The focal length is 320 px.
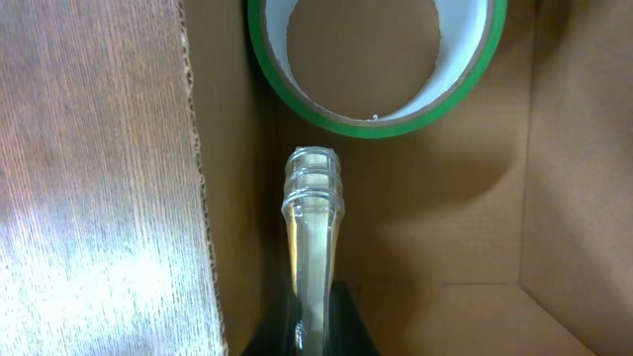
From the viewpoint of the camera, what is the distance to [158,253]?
190 millimetres

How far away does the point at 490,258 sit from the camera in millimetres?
178

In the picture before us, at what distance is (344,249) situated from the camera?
0.598ft

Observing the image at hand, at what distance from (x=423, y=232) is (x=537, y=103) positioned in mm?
87

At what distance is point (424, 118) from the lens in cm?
11.9

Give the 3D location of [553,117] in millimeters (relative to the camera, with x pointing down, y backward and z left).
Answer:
(-28, -148, -112)

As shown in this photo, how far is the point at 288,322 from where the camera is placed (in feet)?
0.219

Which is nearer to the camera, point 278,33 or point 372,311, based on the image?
point 278,33

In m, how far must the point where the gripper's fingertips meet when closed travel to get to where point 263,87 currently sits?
0.093

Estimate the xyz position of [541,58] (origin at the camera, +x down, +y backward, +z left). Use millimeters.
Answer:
(-57, -154, -110)

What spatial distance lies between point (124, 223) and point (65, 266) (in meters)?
0.050

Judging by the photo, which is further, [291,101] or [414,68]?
[414,68]

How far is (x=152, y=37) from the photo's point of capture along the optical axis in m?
0.169

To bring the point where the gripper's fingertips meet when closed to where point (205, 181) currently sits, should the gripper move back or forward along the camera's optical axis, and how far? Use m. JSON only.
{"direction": "back", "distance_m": 0.017}

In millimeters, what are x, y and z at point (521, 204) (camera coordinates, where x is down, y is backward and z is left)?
(15, -172, -113)

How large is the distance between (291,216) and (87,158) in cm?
15.9

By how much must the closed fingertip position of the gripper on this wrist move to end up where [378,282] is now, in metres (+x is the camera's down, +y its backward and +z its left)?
(0.026, -0.090, -0.037)

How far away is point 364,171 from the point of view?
17.4cm

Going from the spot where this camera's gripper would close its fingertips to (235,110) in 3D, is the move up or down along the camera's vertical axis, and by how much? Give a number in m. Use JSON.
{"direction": "up", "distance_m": 0.056}

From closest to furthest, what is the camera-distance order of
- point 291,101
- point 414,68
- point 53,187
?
1. point 291,101
2. point 414,68
3. point 53,187

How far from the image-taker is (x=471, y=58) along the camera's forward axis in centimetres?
11.6

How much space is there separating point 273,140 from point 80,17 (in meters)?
0.124

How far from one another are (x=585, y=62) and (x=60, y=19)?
251 mm

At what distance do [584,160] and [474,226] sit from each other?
61mm

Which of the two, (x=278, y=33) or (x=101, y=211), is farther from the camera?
(x=101, y=211)

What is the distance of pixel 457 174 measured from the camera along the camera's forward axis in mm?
172

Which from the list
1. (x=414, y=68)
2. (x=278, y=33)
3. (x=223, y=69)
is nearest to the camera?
(x=223, y=69)
